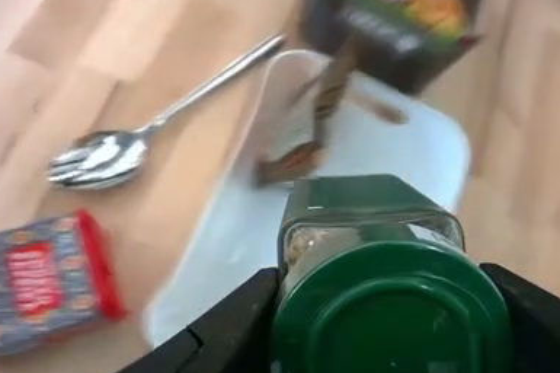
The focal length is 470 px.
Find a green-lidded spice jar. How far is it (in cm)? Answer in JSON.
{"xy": [392, 331], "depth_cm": 8.1}
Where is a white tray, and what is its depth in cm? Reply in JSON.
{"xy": [413, 150], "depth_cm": 34.0}
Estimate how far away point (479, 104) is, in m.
0.420
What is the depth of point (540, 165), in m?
0.418
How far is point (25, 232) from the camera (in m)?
0.256
